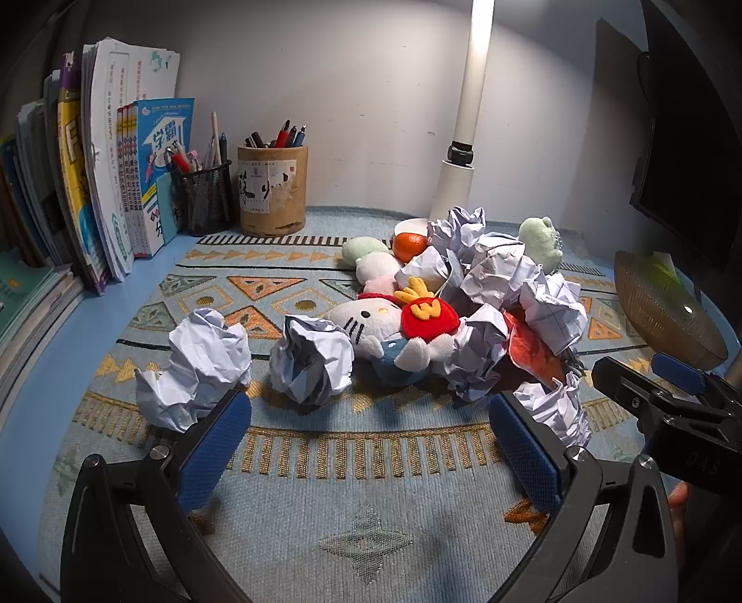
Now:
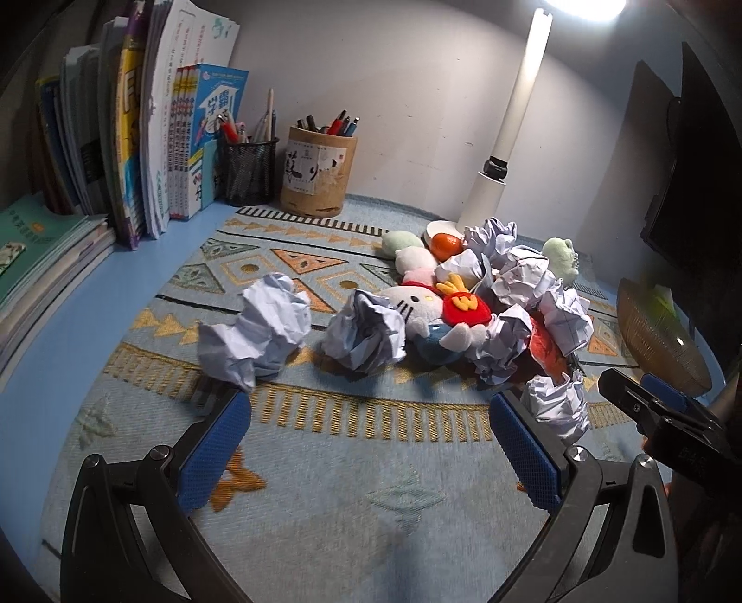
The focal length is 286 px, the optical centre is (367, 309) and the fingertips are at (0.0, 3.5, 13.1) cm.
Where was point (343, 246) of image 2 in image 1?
[303, 262]
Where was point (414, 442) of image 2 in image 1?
[374, 479]
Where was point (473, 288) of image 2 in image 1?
[438, 291]
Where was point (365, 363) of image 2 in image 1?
[313, 395]
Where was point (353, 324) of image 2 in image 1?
[289, 354]
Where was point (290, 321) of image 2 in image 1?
[221, 358]
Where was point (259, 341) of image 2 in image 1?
[189, 384]
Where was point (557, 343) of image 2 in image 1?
[545, 341]
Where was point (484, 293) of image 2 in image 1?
[453, 294]
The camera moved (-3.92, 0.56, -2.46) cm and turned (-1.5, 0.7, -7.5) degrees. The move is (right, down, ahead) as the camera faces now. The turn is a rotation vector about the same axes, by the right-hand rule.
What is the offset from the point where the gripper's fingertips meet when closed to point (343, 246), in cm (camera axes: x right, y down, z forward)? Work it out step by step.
Same point in image 1: (303, 262)
Lens distortion: small
Corrected for the turn = (303, 262) rotated by (1.5, -0.7, 7.5) degrees = (306, 246)
Shift in x = 306 - 343 = -37 px
Pixels from centre = 306 - 367 = -61 px
Depth = (focal length * move right - pixels from centre * move ahead) / shift = (286 * (-3.92) - (-61) * (-2.46)) / (-37) = (-1121.12 - 150.06) / (-37) = -1271.18 / (-37) = 34.4 cm
Right of the camera: about -3.0 cm
Down from the camera: about -7.8 cm
Offset = (right, down, depth) - fingertips = (-3.0, -7.8, 34.4) - (0.0, 3.5, 13.1) = (-3.0, -11.3, 21.3) cm
If I closed now, would that point be between the fingertips? no
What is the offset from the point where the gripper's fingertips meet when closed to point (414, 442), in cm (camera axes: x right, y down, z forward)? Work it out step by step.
Same point in image 1: (374, 479)
Lens distortion: too large to triangulate
Estimated depth: about 16.3 cm
Right of the camera: about 2.9 cm
Down from the camera: about 8.3 cm
Offset = (right, down, depth) - fingertips = (2.9, 8.3, 16.3) - (0.0, 3.5, 13.1) = (2.9, 4.8, 3.2) cm
If I closed now, would that point be between the fingertips? no
